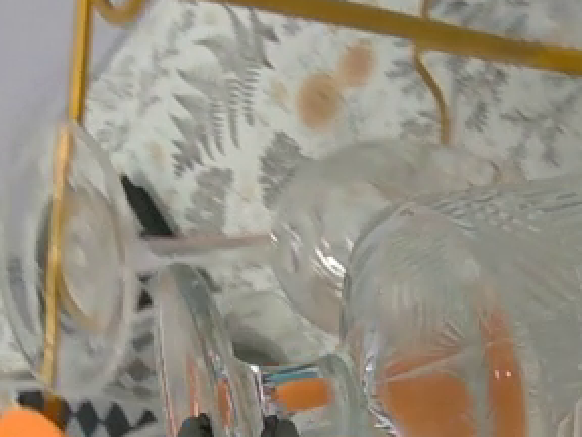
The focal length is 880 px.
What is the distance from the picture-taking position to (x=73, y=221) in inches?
9.03

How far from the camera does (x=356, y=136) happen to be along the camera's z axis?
1.954 feet

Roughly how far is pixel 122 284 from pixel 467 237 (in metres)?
0.099

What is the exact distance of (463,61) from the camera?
53.8 cm

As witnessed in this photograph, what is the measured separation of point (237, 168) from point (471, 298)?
546 mm

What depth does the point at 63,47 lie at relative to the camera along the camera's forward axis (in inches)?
31.55

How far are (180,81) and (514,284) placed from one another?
2.028 feet

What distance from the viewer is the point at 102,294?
220 mm

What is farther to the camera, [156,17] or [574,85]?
[156,17]

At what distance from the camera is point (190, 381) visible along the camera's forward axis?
0.486ft

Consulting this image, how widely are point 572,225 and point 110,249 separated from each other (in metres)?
0.115

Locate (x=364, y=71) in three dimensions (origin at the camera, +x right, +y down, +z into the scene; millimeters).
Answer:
(47, -95, 593)

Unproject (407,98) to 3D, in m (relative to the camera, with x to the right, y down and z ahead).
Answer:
(0.072, -0.074, 0.567)

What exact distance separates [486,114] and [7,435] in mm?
367

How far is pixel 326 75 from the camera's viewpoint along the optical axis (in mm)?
617

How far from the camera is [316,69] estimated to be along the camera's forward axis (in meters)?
0.623

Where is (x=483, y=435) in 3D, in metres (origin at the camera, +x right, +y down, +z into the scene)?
(0.031, 0.035, 0.139)

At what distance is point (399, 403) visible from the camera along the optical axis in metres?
0.148

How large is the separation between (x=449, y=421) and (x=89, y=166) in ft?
0.410
